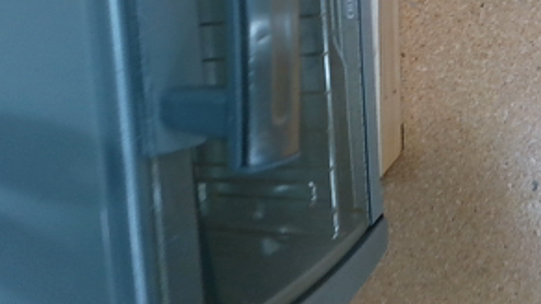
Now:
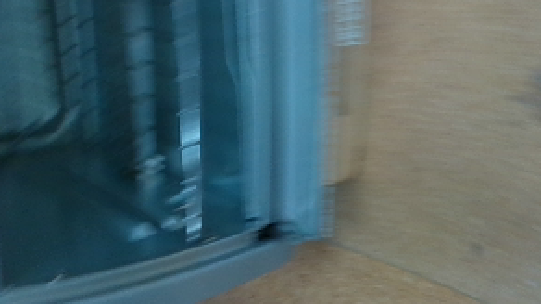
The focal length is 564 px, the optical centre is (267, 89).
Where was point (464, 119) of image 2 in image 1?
[512, 72]
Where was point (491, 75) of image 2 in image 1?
[533, 27]
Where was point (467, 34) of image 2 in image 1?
out of view
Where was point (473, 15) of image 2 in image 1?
out of view
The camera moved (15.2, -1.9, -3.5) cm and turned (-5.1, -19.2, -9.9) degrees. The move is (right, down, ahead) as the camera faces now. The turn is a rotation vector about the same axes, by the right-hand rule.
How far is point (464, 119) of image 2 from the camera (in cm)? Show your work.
Same point in image 1: (512, 72)
Lens distortion: small
Without the rotation = (512, 72) rotated by (5.1, 19.2, 9.9) degrees = (792, 83)
Disparity in x = 792 - 464 = 328 px
Pixels from centre = 792 - 267 = 525 px
Depth = (focal length · move right - pixels from centre · move ahead) / disparity = (564 · 15.2 - 525 · (-3.5)) / 328 = (8572.8 - (-1837.5)) / 328 = 10410.3 / 328 = 31.7 cm
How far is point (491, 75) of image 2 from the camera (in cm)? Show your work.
Same point in image 1: (533, 27)
Lens distortion: small
Without the rotation = (533, 27) rotated by (5.1, 19.2, 9.9) degrees = (840, 31)
Disparity in x = 840 - 491 = 349 px
Pixels from centre = 840 - 267 = 573 px
Depth = (focal length · move right - pixels from centre · move ahead) / disparity = (564 · 15.2 - 573 · (-3.5)) / 349 = (8572.8 - (-2005.5)) / 349 = 10578.3 / 349 = 30.3 cm
